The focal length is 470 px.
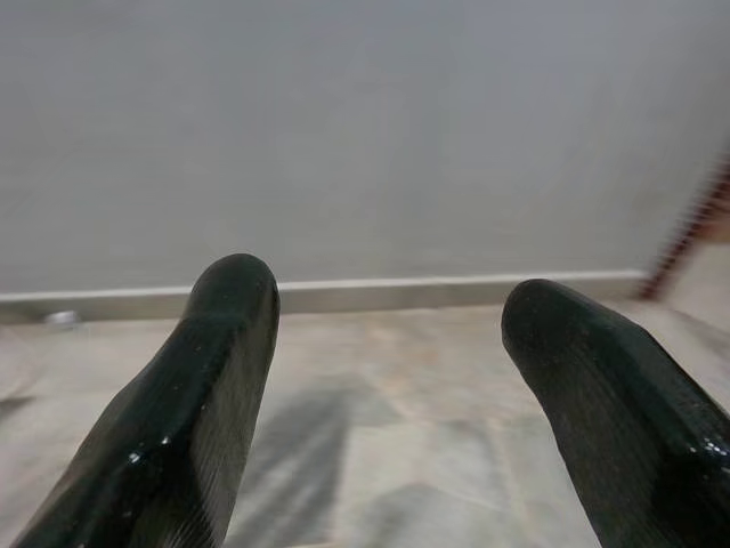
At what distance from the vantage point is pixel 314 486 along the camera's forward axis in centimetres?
76.5

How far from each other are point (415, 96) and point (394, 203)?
19.6 centimetres

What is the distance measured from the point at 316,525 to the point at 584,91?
839 mm

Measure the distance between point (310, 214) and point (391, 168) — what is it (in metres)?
0.17

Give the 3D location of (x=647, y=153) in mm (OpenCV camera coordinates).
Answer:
(521, -225, 843)

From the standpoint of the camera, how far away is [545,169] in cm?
84.3

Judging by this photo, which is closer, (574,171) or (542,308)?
(542,308)

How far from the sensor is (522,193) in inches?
34.30

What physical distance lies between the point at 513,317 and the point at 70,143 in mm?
860

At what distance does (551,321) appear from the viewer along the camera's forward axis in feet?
0.28

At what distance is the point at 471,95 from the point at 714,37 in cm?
40.8

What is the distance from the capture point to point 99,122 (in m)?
0.74

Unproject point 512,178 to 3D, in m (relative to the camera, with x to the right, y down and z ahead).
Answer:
(0.270, -0.178, 0.848)

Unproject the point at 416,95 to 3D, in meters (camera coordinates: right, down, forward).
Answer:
(0.082, -0.293, 0.748)

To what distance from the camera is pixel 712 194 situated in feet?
2.93

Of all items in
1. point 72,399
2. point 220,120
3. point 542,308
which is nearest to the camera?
point 542,308

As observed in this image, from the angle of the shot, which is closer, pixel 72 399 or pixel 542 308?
pixel 542 308

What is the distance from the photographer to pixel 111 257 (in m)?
0.87

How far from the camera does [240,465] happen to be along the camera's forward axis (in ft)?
0.26

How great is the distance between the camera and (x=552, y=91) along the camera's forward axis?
2.503ft

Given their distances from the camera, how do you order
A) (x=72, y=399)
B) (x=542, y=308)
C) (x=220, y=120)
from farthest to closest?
1. (x=72, y=399)
2. (x=220, y=120)
3. (x=542, y=308)

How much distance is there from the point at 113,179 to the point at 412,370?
648mm

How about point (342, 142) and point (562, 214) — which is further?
point (562, 214)
